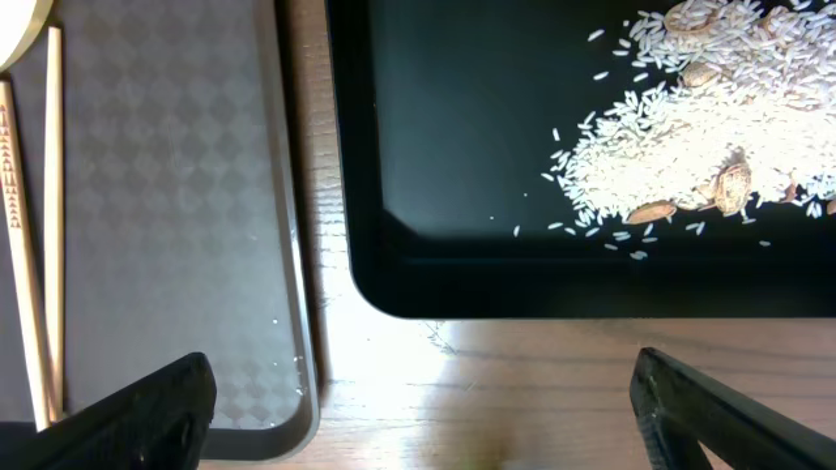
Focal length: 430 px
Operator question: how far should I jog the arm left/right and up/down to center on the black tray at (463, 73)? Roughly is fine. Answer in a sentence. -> Shift 21 millimetres to the right and 57 millimetres up.
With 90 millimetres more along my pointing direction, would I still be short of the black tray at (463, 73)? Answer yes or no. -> yes
